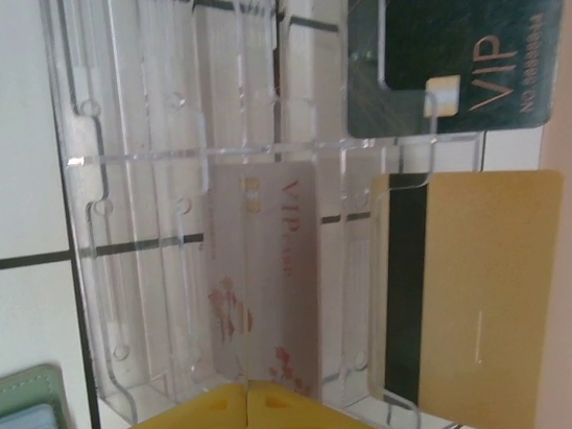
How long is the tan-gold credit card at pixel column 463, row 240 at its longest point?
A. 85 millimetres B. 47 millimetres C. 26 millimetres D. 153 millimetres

A

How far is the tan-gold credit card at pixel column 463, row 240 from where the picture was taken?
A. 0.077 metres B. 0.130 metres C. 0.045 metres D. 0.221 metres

B

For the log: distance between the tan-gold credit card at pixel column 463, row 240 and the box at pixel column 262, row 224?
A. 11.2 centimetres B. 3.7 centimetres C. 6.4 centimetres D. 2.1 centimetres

C

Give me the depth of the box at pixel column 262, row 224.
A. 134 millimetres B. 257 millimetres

A

